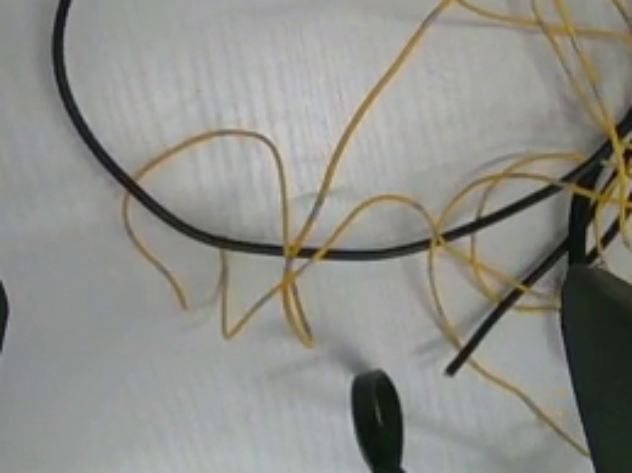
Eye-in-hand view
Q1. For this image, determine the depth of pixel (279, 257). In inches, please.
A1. 11.2 inches

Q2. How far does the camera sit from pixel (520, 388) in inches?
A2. 12.3 inches

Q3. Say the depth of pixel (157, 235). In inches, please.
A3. 10.7 inches

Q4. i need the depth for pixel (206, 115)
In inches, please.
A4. 10.7 inches

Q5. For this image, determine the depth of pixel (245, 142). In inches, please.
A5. 10.9 inches

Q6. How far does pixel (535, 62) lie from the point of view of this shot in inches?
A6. 11.8 inches

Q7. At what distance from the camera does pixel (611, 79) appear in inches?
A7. 12.2 inches

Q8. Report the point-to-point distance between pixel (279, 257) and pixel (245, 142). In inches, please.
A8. 1.4 inches

